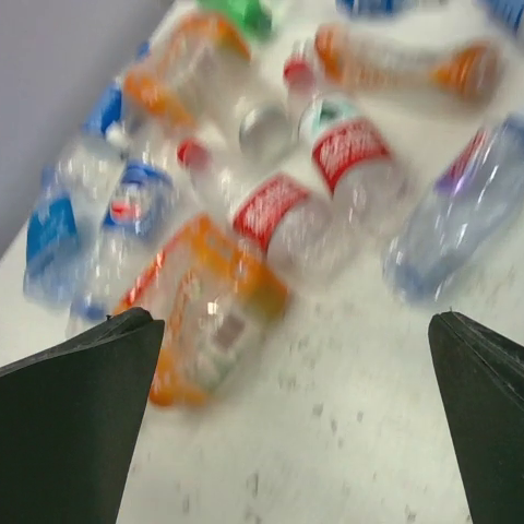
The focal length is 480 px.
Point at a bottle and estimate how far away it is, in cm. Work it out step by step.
Location: (478, 193)
Opposite edges: (442, 175), (500, 224)
Size in the image = √((500 - 442)² + (224 - 175)²) = 76 px
Real size ≈ 5.9 cm
Depth = focal length × real size / size in the image = 480 × 5.9 / 76 = 37.3 cm
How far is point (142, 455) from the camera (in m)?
0.40
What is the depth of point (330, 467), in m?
0.34
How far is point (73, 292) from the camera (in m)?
0.52
